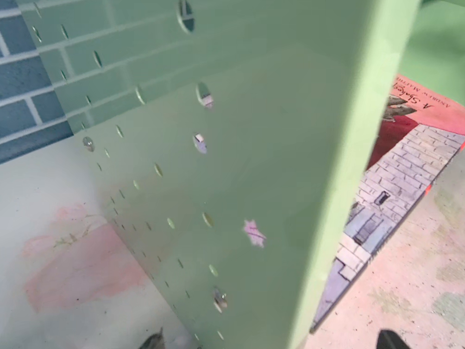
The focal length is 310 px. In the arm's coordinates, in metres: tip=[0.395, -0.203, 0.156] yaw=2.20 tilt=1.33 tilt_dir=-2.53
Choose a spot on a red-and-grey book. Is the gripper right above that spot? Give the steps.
Red-and-grey book: pixel (400, 159)
Spot straight below the gripper: (266, 346)
Gap right in the image ≈ 0.082 m
Gap up in the image ≈ 0.105 m
Image right, in the arm's axes = (cos(yaw), sin(yaw)) = (cos(2.20), sin(2.20)) = (-0.589, 0.808)
Image up, in the arm's axes = (-sin(yaw), cos(yaw)) = (-0.808, -0.589)
Move = gap right × image right + gap up × image up = 0.082 × (-0.589, 0.808) + 0.105 × (-0.808, -0.589) = (-0.133, 0.004) m
Target = tip + move = (0.395, -0.203) + (-0.133, 0.004) = (0.262, -0.199) m
Length of the move = √((-0.133)² + 0.004²) = 0.133 m
Lined up (within 0.02 m)? 0.133 ≥ 0.02, so no
